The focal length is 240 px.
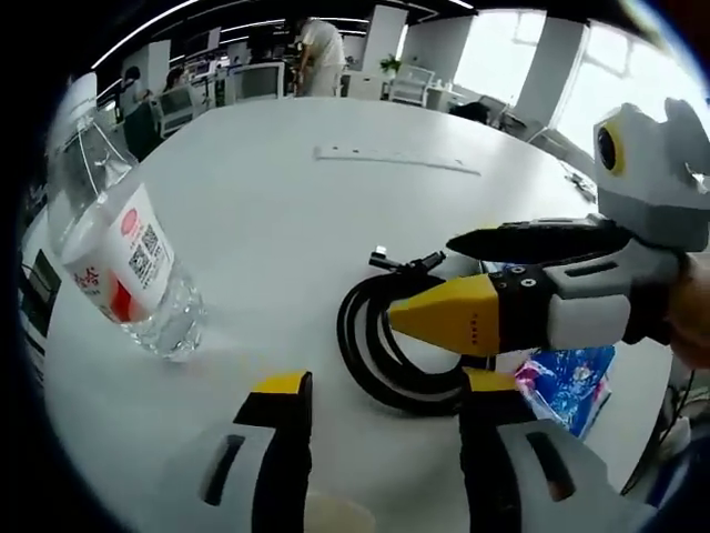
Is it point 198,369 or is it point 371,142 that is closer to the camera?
point 198,369

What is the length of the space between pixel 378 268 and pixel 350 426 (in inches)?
4.91

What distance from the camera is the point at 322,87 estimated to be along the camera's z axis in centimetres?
194.7

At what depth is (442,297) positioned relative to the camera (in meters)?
0.087

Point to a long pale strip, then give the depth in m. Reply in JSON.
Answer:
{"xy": [394, 159], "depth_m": 0.343}

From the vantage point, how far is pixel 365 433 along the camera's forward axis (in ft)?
0.377

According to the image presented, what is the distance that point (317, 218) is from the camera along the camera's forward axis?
223 millimetres

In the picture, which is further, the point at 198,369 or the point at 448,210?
the point at 448,210

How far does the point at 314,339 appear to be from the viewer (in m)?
0.148

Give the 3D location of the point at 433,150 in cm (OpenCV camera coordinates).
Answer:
(10.7, -24.1, 40.8)

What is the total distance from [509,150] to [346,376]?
817 millimetres

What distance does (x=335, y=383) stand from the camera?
0.132m

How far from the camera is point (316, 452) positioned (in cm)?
10.2

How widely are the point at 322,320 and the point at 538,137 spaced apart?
2.293m

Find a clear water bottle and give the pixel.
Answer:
[122,254]

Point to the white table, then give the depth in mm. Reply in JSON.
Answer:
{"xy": [290, 210], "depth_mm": 225}

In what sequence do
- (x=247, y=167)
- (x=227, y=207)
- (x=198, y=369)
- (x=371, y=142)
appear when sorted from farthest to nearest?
(x=371, y=142) > (x=247, y=167) > (x=227, y=207) > (x=198, y=369)

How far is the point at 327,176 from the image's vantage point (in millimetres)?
279

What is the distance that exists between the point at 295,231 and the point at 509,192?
0.369 meters

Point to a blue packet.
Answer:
(566,390)

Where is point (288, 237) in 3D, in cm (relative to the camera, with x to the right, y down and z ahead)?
(-8.1, -3.3, 20.1)
